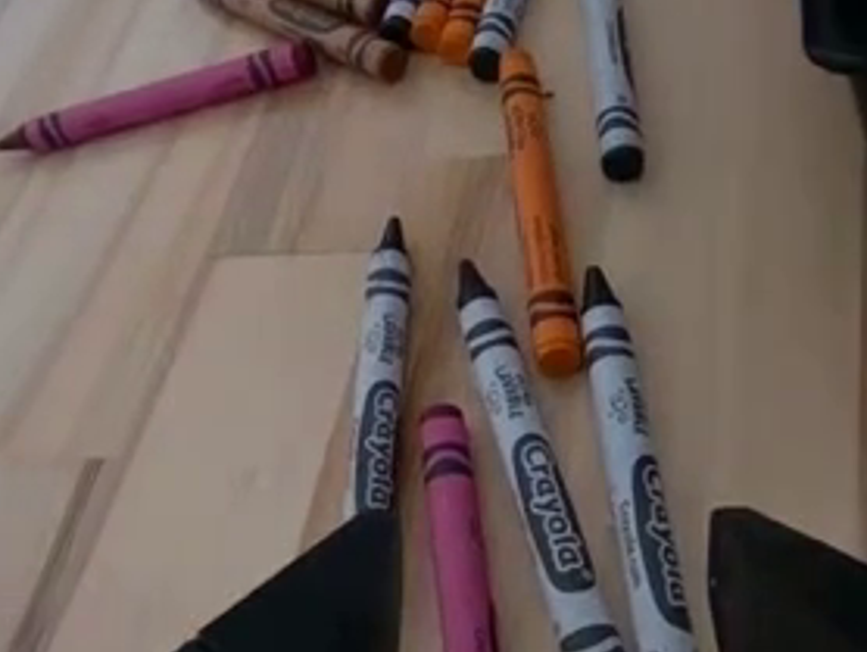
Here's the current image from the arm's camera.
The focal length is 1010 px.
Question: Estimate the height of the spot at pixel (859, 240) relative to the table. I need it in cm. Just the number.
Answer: 0.0

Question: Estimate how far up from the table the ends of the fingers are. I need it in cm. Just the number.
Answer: 4.8

